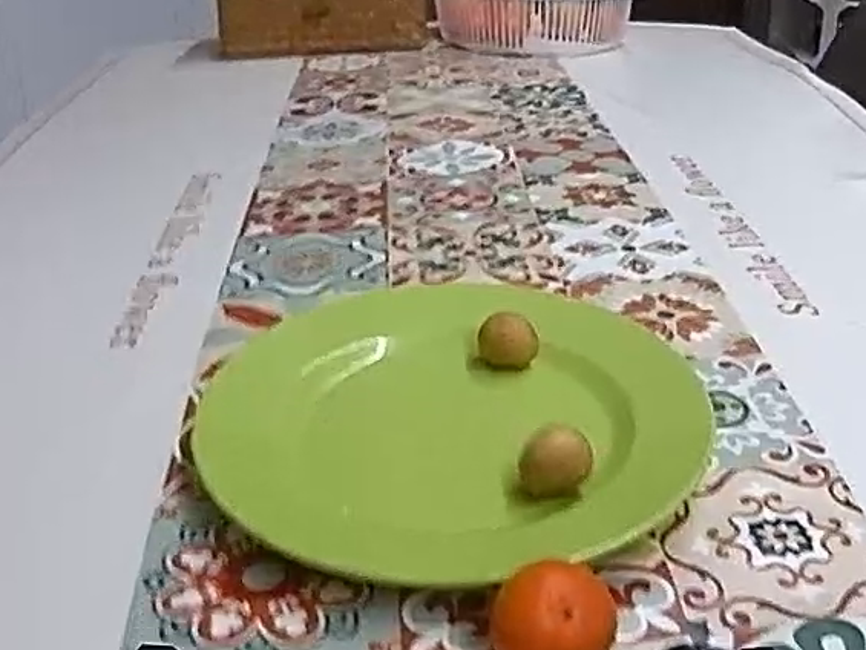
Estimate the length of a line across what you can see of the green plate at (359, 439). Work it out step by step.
Actual size ≈ 21.2 cm
Edges: (192, 435), (711, 435)
Size in pixels = 711 − 192 = 519 px
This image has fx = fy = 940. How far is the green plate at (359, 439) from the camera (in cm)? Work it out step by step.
Distance from the camera = focal length × actual size / size in pixels = 940 × 21.2 / 519 = 38.4 cm
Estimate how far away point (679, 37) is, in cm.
113.1
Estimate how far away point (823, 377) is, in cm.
44.6
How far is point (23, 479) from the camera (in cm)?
38.8
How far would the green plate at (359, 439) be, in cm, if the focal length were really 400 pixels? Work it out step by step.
Distance from the camera = focal length × actual size / size in pixels = 400 × 21.2 / 519 = 16.3 cm
